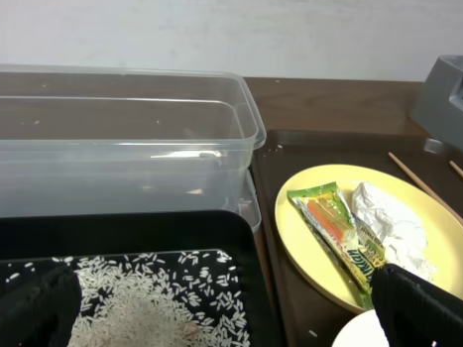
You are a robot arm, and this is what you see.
Q1. Please say whether the plate seen at (452, 254) lies to the right of the robot's hand.
A1. Yes.

Q2. If the hand keeps moving straight where it points, how far until the fingertips are level with the plate seen at (452, 254)? Round it.
A2. 16 cm.

